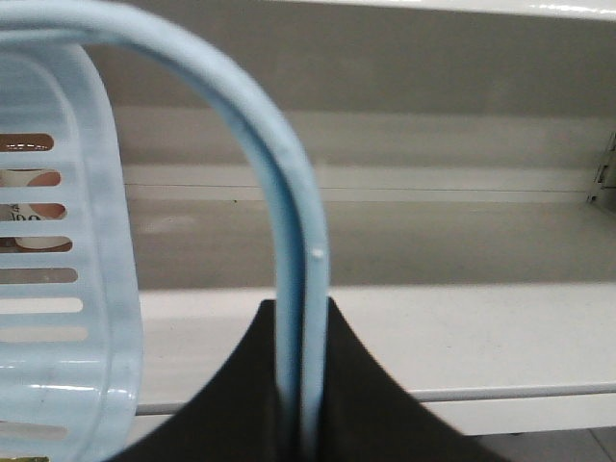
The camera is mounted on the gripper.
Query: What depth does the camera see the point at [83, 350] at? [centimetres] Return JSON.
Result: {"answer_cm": 26}
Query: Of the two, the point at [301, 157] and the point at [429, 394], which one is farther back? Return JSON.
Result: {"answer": "point at [429, 394]"}
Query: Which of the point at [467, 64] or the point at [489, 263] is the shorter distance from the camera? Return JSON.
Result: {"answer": "point at [489, 263]"}
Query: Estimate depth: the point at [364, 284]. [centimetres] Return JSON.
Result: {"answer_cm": 46}
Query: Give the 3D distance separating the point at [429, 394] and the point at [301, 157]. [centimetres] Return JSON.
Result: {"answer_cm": 32}
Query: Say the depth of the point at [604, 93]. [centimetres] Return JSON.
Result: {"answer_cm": 63}
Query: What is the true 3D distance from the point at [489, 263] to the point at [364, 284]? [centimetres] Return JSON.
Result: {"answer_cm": 15}
